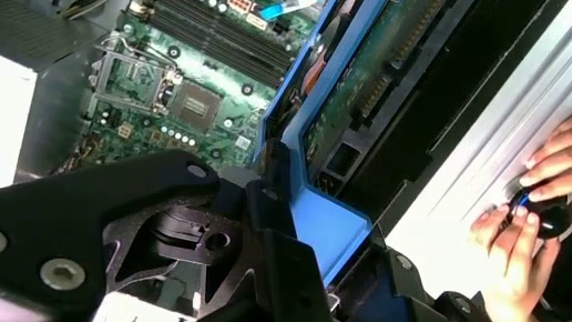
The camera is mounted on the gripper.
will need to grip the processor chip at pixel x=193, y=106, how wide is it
around 4.2 cm
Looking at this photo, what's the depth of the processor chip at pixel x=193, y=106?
around 42.6 cm
